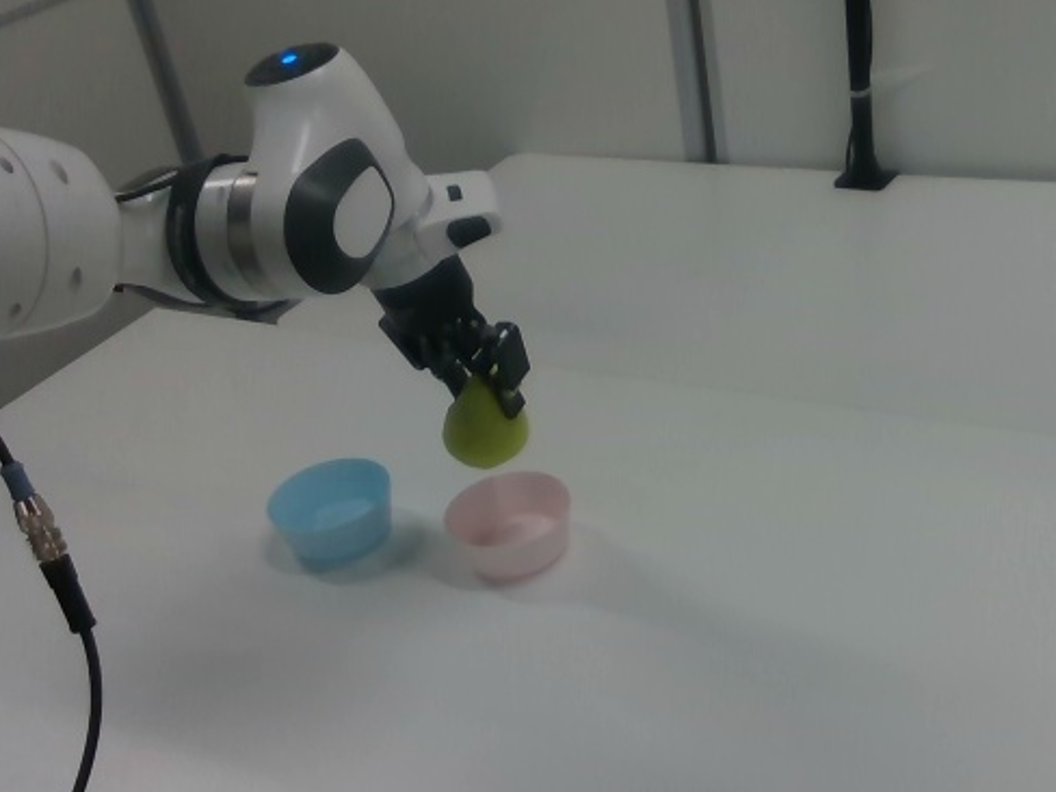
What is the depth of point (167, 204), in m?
0.91
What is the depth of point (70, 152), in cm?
69.9
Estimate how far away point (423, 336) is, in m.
1.10
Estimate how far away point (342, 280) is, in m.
0.91
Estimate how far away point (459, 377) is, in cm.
117.1
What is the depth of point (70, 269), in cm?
68.0
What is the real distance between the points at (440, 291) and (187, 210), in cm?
20.7
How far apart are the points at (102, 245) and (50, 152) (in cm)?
5.3
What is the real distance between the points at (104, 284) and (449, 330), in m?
0.39
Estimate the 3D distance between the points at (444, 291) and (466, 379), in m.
0.15
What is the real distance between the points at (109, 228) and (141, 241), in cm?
19.9
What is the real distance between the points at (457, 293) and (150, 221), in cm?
24.2
